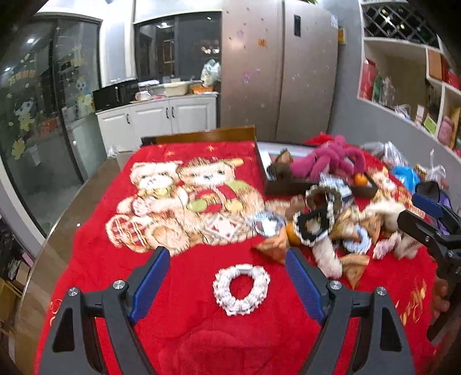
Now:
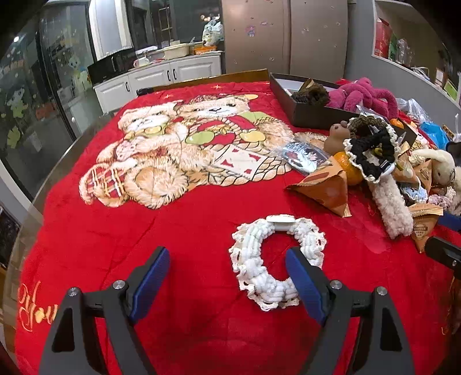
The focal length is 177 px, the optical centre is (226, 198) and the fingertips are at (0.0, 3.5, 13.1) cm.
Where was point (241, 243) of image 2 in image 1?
[218, 279]
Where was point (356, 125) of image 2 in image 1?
[314, 194]
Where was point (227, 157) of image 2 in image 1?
[215, 223]
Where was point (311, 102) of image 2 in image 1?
[278, 179]
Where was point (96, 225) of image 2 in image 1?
[127, 264]
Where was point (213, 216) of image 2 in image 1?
[205, 264]
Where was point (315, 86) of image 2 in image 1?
[282, 169]
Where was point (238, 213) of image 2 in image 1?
[220, 263]
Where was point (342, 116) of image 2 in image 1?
[305, 186]
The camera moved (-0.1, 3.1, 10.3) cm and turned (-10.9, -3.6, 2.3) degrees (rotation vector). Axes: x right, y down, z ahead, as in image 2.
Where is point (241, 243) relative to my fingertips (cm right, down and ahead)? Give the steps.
In image 1: (218, 279)
Lens distortion: small
Without the rotation = (218, 279) rotated by (10.9, 3.6, -2.3) degrees = (232, 241)
Disparity in x = 232 − 241 = -9 px, too small to triangulate
Depth by eye ≈ 10.8 cm
Right of the camera = (x − centre x) × depth / focal length = (241 − 226) × 10.8 / 177 = 0.9 cm
Down from the camera = (y − centre y) × depth / focal length = (243 − 198) × 10.8 / 177 = 2.7 cm
From the fingertips = (right, down, depth) − fingertips = (0.9, 2.7, 10.8) − (0.0, 3.5, 13.1) = (0.9, -0.8, -2.3) cm
Is that point where the fingertips would close? maybe
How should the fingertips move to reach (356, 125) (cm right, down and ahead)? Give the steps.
In image 1: (314, 194)
Lens distortion: too large to triangulate
Depth by eye ≈ 18.7 cm
Right of the camera ≈ 18.7 cm
Down from the camera ≈ -10.6 cm
From the fingertips = (right, down, depth) − fingertips = (18.7, -10.6, 18.7) − (0.0, 3.5, 13.1) = (18.7, -14.1, 5.6) cm
Is that point where the fingertips would close? no
